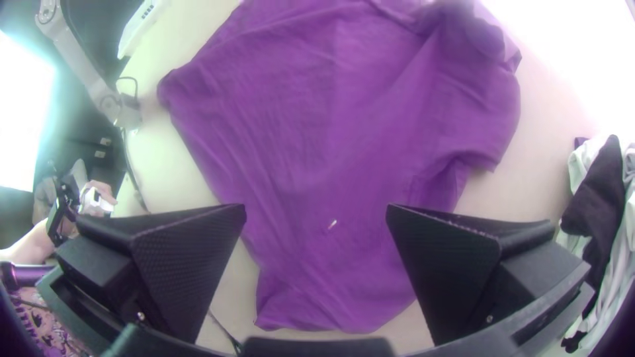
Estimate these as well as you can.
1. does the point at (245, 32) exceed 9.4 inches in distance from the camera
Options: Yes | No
Yes
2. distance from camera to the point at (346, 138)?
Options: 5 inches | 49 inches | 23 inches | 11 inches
11 inches
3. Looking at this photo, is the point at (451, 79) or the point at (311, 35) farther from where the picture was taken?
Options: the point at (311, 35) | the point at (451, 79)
the point at (311, 35)
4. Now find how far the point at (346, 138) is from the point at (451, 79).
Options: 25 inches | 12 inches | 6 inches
6 inches
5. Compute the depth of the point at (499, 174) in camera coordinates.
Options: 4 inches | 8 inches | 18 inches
8 inches
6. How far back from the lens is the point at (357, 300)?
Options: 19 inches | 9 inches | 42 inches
9 inches
